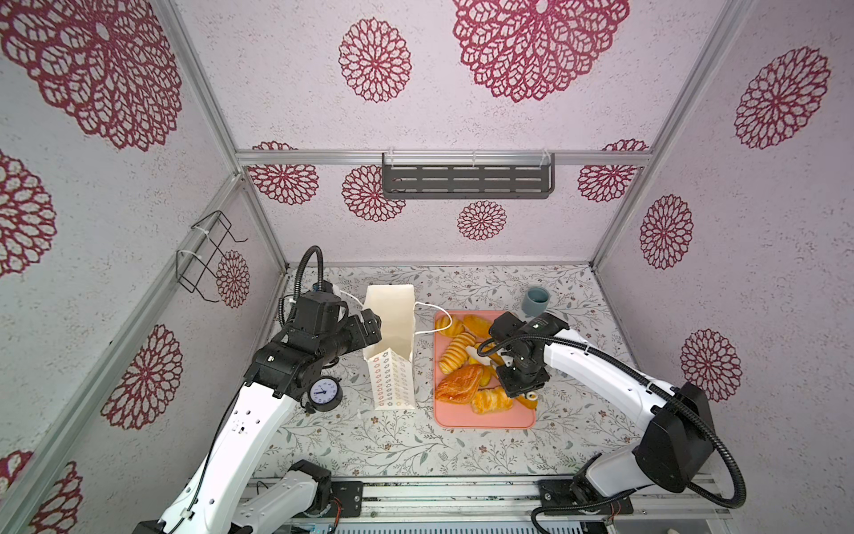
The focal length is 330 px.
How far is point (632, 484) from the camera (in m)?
0.553
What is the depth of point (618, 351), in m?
1.006
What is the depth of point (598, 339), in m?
1.037
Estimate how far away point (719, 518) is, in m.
0.733
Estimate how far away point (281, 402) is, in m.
0.437
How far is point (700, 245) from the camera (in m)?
0.817
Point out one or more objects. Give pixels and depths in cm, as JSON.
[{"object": "white paper gift bag", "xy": [390, 357], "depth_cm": 72.4}, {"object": "glazed brown fake pastry", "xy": [460, 386], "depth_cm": 85.6}, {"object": "round scored fake bun", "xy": [453, 326], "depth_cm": 101.4}, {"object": "aluminium base rail", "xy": [513, 500], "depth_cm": 76.9}, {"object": "oval golden fake bread", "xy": [471, 321], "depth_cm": 102.1}, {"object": "grey-blue cup", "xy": [534, 303], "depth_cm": 104.8}]
